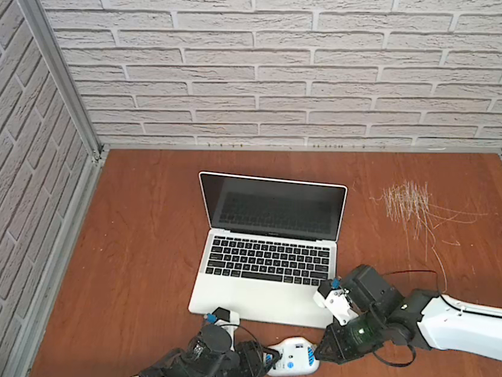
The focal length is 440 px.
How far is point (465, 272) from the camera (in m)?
1.00
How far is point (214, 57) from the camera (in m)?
1.05
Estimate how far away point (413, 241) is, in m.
1.05
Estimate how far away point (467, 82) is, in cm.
110.3
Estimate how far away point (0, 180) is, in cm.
84.8
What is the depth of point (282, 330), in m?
0.91
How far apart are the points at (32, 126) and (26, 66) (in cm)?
12.9
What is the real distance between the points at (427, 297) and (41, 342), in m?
0.77
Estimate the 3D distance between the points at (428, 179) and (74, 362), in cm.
93.8
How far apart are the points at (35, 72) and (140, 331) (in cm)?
61.9
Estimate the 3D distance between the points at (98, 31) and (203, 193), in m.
0.45
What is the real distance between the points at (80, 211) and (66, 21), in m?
0.47
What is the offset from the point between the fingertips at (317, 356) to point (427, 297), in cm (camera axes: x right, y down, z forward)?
14.8, -15.8, -18.8
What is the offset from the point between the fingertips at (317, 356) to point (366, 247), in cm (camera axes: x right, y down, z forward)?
13.3, -18.3, 20.2
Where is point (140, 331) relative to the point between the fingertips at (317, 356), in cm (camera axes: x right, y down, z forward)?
-36.1, -2.4, 6.8
